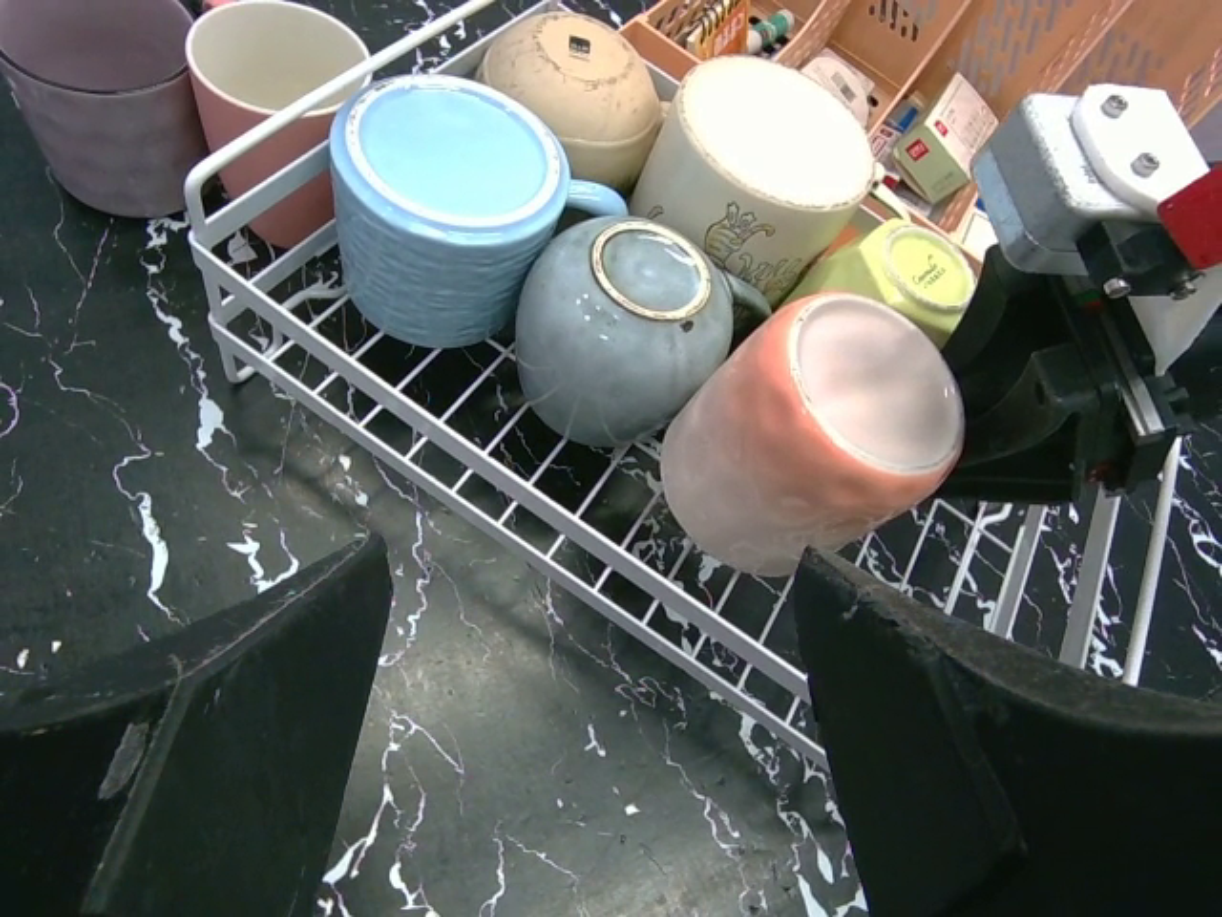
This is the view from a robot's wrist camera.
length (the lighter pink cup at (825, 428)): 4.5 inches.
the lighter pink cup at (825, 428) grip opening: 3.1 inches.
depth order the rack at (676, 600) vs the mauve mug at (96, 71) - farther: The mauve mug.
